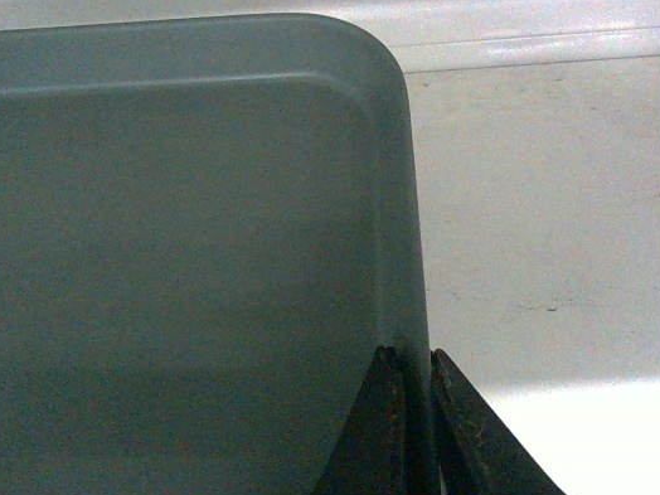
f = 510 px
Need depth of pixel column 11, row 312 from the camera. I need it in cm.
12.2 cm

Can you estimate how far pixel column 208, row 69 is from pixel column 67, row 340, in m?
0.086 m

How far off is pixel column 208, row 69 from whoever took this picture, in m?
0.153 m

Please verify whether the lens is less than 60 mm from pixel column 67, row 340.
No

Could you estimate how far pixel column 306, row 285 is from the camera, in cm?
11.8 cm

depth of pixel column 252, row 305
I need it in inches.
4.6 in

